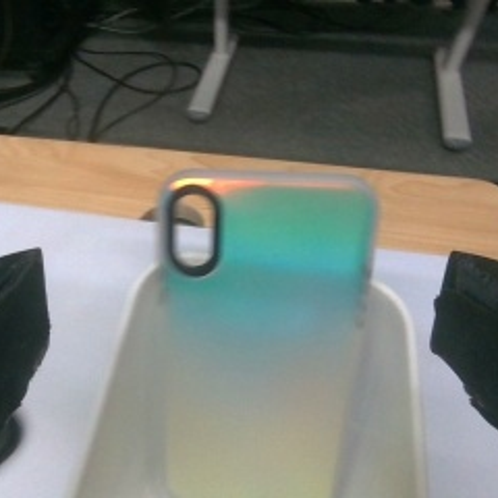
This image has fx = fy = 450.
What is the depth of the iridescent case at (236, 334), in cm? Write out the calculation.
Physical span ≈ 7.3 cm
Edges: (165, 333), (360, 338)
Apparent span = √((360 - 165)² + (338 - 333)²) = 195 px
Distance = focal length × physical span / apparent span = 450 × 7.3 / 195 = 16.8 cm
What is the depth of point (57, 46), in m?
1.550
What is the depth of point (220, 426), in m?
0.181
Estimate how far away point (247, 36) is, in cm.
170.2
